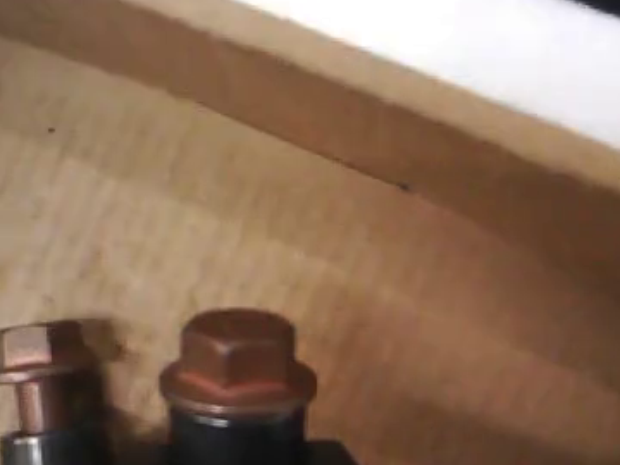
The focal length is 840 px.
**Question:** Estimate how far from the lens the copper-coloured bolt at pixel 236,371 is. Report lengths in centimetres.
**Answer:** 10.4

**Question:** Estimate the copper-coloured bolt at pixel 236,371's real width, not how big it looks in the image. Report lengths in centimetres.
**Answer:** 1.7

